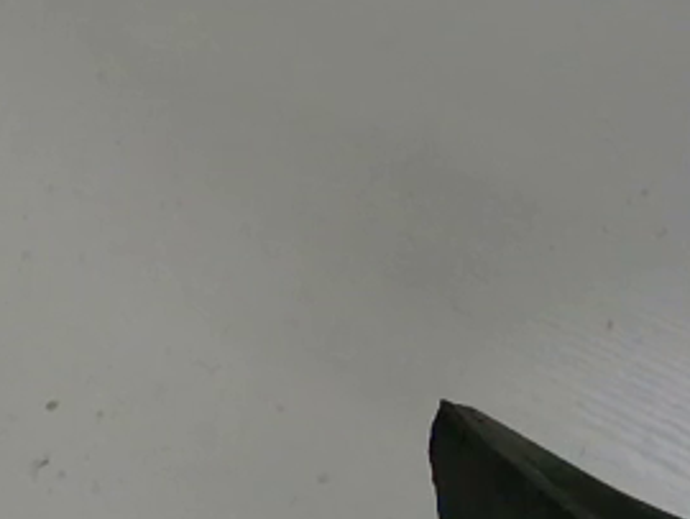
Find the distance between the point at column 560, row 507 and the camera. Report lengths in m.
0.103 m, roughly.
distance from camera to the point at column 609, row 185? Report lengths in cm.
I'd say 43.6 cm.
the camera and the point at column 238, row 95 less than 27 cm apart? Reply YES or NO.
NO
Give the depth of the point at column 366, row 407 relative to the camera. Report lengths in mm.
It's 417 mm away.
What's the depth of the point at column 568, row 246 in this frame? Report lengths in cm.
42.9 cm or so.
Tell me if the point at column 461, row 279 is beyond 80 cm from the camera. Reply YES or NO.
NO
